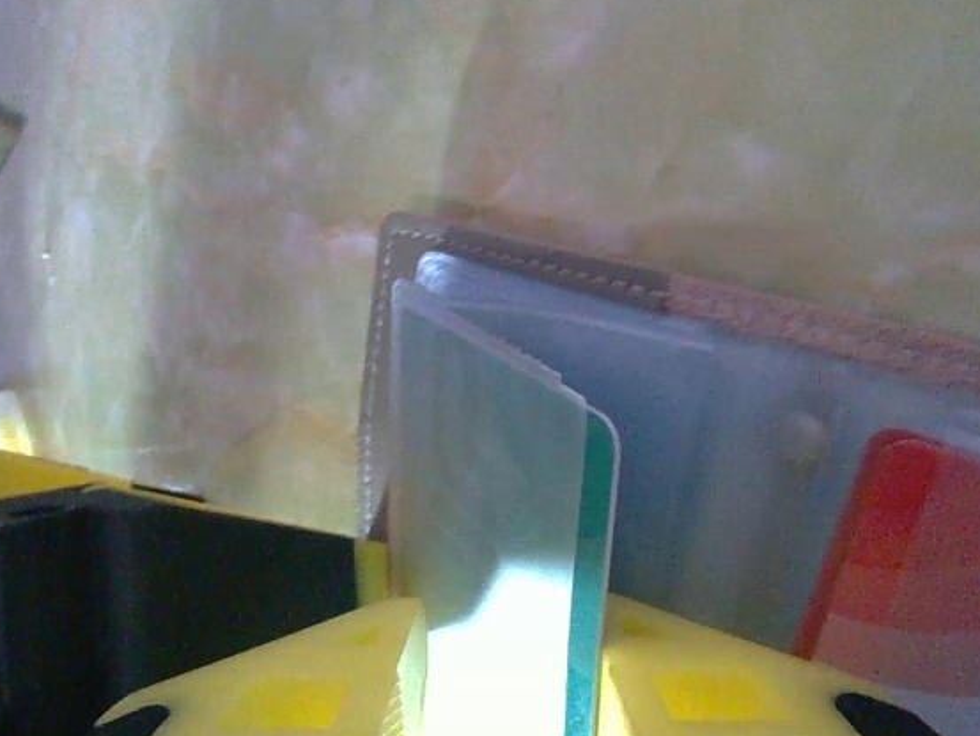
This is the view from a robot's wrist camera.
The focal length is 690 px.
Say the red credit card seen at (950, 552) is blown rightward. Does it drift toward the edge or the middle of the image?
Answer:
The edge
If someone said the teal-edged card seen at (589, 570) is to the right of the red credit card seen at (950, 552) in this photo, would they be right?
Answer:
No
